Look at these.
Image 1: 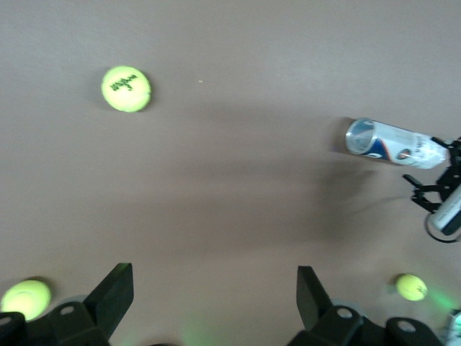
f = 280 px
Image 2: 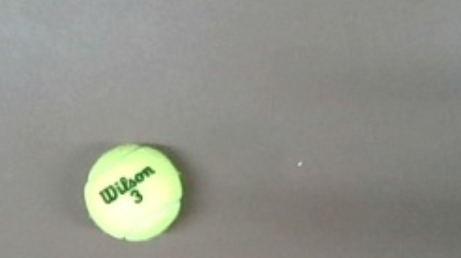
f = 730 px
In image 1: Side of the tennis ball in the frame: left.
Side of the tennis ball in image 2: left.
